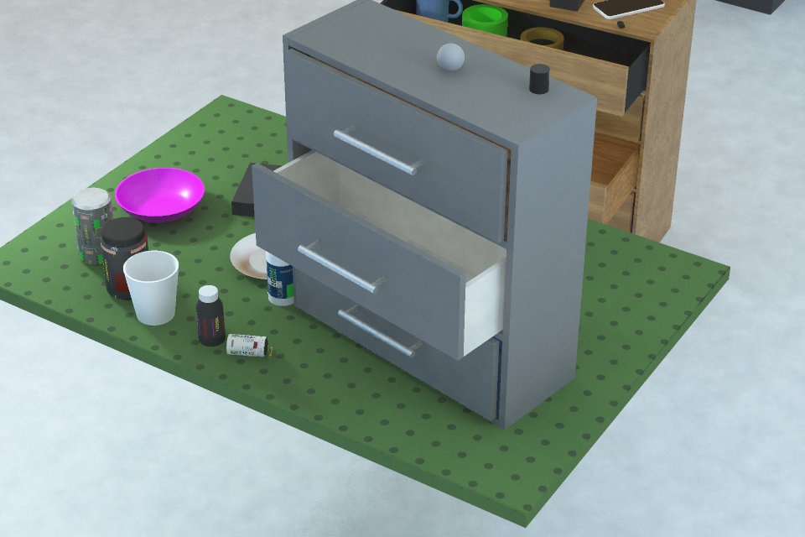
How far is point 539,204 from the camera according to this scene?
2.390 metres

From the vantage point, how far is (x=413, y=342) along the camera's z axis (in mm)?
2626

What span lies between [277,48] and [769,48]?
1.448 m

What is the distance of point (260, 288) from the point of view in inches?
113.22

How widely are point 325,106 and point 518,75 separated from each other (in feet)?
0.966

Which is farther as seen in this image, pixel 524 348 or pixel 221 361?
pixel 221 361

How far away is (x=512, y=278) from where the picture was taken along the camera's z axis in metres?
2.418

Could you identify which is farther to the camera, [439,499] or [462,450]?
[439,499]

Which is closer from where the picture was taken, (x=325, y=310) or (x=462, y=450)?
(x=462, y=450)

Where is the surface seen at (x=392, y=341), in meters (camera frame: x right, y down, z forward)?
(-0.015, 0.111, 2.608)

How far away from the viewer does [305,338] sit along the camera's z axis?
2.764 m

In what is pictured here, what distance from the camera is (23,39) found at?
503.8 centimetres

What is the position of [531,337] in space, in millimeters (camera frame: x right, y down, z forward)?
(191, 103, 2527)

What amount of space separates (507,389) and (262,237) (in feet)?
1.481

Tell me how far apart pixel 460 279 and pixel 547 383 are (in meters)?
0.350

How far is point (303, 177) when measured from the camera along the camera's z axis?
2670 millimetres

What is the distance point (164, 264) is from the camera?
2801mm

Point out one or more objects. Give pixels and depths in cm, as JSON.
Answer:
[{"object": "ball", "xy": [450, 57], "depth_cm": 242.6}, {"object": "cup", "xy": [153, 285], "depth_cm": 272.9}]
